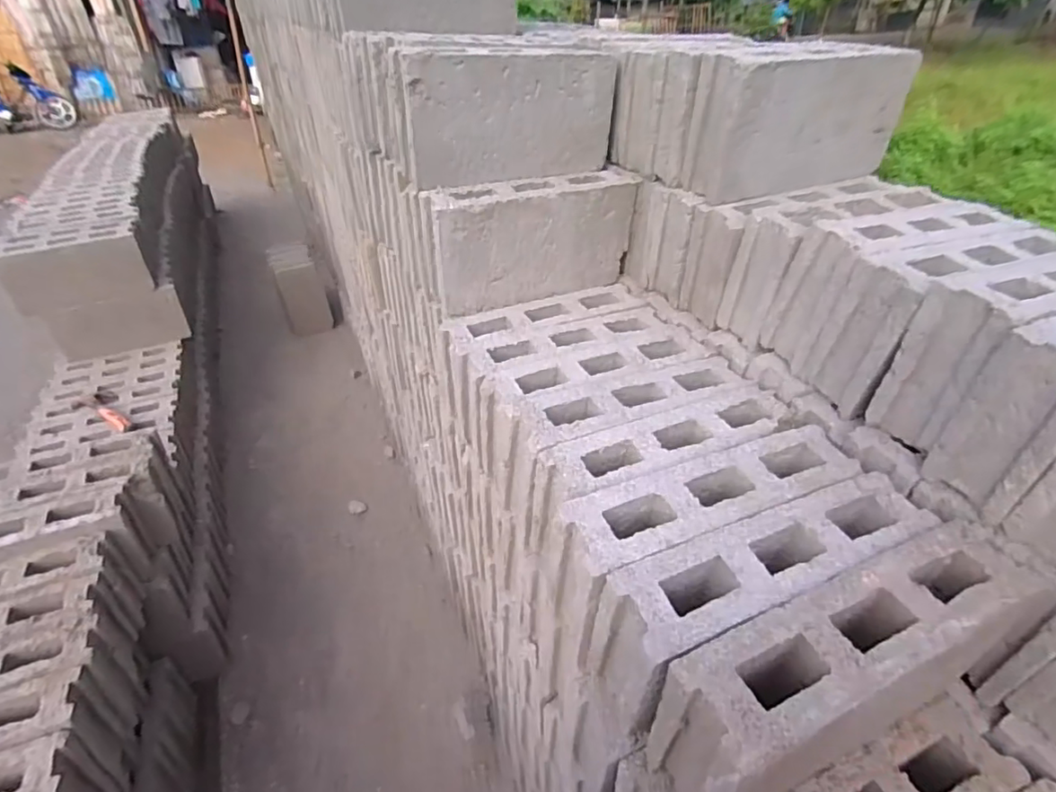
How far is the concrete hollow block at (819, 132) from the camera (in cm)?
92.1
